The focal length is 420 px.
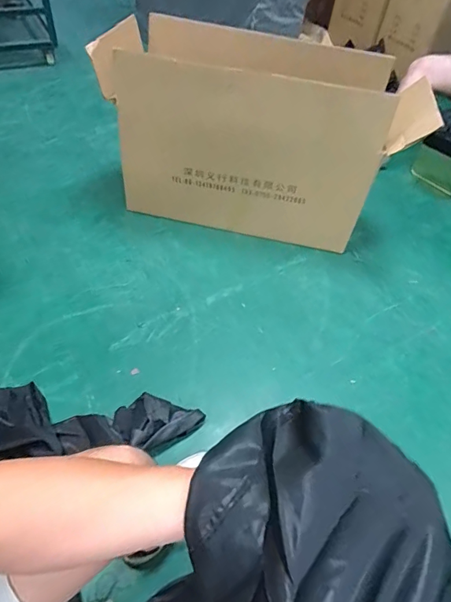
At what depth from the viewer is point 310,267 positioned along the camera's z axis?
1424mm

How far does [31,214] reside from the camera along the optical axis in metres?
1.473

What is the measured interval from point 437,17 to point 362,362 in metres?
1.865

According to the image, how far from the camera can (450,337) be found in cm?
128.0

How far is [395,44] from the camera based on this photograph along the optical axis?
2.226m

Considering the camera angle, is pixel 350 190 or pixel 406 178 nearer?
pixel 350 190

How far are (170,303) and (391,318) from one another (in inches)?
26.57

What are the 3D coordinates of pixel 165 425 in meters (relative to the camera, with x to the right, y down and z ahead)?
(-0.138, 0.288, 0.980)

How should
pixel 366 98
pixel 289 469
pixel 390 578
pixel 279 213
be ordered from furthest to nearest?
1. pixel 279 213
2. pixel 366 98
3. pixel 289 469
4. pixel 390 578

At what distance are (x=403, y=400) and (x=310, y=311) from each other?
1.170ft

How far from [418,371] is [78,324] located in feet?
3.175

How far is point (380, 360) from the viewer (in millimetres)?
1211

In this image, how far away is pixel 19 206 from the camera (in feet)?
4.860

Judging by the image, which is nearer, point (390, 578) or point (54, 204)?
point (390, 578)

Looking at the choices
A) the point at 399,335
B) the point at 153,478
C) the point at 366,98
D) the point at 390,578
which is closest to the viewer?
the point at 390,578

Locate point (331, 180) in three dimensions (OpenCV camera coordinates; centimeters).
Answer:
(32.3, -36.9, 129.3)

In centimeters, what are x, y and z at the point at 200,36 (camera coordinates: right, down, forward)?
(-8.0, -85.6, 137.1)

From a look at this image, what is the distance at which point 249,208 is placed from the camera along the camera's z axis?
1.412 metres

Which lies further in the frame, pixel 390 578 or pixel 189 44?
pixel 189 44

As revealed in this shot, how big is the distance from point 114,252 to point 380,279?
877 millimetres

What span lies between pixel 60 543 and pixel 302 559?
0.201 meters

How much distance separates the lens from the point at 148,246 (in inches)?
55.55

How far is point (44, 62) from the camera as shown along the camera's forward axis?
212.3cm
